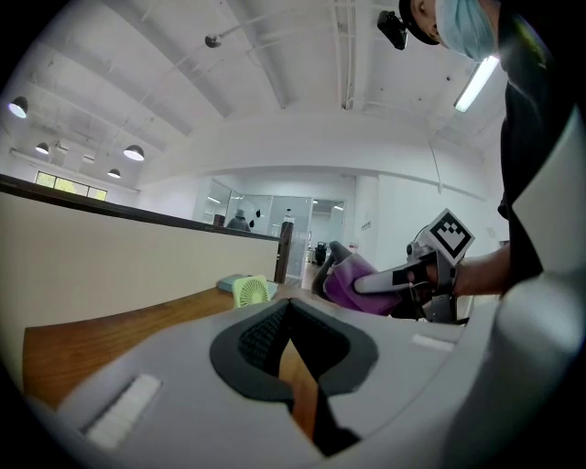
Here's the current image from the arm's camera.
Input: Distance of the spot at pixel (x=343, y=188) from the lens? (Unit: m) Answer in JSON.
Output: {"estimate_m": 3.52}
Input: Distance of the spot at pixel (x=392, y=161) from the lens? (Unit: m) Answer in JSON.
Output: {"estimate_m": 1.66}
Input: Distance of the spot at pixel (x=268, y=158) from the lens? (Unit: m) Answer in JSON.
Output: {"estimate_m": 2.16}
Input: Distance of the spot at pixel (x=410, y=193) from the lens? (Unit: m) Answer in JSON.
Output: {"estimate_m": 1.59}
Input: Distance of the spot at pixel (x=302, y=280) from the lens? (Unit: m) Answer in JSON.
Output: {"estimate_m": 3.66}
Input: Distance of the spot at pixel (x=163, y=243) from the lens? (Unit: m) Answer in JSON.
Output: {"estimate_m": 0.34}
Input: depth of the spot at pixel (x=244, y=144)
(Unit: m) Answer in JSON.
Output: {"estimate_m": 2.34}
